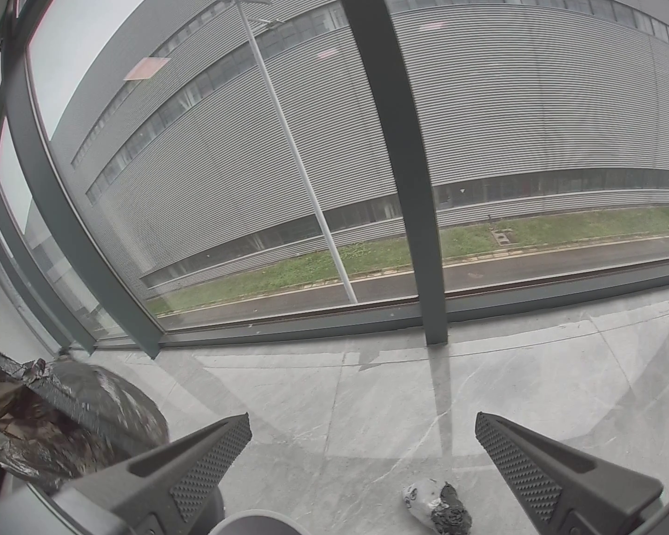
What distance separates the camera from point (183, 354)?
107.2 cm

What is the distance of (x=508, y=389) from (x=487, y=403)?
6.4 cm

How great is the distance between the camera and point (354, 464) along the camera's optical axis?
437 millimetres

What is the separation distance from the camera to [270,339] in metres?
0.917

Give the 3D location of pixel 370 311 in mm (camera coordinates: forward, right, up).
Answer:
(810, 124, -149)

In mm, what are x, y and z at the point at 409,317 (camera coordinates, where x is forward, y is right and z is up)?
(718, 233, -155)

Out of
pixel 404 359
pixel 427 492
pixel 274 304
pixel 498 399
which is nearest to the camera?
pixel 427 492

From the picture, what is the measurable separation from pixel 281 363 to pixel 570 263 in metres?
1.043

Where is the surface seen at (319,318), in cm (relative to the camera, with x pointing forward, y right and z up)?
(88.0, -5.7, -18.8)

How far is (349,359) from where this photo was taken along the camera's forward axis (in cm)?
71.7

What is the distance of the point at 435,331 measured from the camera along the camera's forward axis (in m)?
0.622

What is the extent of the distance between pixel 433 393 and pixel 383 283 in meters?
0.366

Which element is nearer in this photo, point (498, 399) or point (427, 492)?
point (427, 492)

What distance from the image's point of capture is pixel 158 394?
2.900 feet

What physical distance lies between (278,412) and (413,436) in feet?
1.333

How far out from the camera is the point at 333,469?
0.443 metres

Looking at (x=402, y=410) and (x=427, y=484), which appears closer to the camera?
(x=427, y=484)

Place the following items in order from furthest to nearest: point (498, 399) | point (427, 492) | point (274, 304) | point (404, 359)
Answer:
point (274, 304) → point (404, 359) → point (498, 399) → point (427, 492)

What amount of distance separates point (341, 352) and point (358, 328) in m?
0.099

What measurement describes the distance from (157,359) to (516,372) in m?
1.618

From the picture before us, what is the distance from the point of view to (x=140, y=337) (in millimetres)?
1129

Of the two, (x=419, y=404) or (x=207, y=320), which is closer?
(x=419, y=404)

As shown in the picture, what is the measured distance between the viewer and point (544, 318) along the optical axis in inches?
21.24
